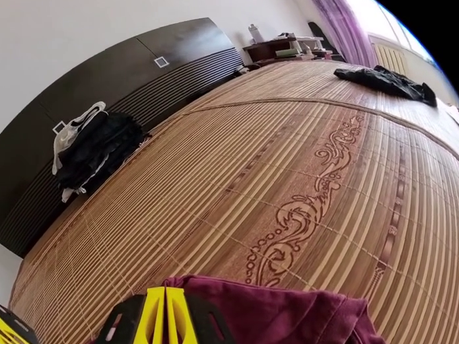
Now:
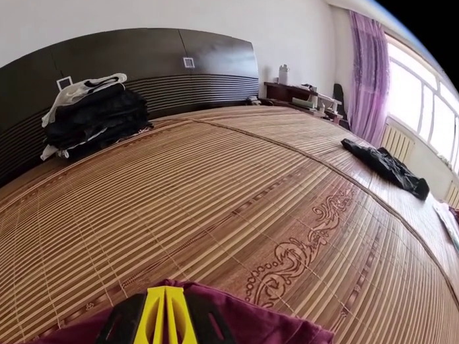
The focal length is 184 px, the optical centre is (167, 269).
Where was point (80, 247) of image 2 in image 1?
[101, 269]
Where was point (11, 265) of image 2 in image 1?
[55, 298]
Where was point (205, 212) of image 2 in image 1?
[199, 201]
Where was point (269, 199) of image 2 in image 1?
[263, 161]
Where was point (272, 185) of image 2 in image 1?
[265, 146]
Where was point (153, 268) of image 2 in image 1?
[157, 271]
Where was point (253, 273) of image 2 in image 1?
[253, 249]
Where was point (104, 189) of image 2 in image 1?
[115, 211]
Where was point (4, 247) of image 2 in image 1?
[49, 284]
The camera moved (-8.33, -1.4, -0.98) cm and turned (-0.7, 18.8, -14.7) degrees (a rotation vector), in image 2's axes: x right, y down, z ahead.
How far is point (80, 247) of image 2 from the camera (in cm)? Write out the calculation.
In image 1: (101, 269)
Lens distortion: too large to triangulate
Depth by eye ≈ 32.0 cm
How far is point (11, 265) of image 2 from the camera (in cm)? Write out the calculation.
In image 1: (55, 298)
Lens distortion: too large to triangulate
Depth by eye ≈ 33.1 cm
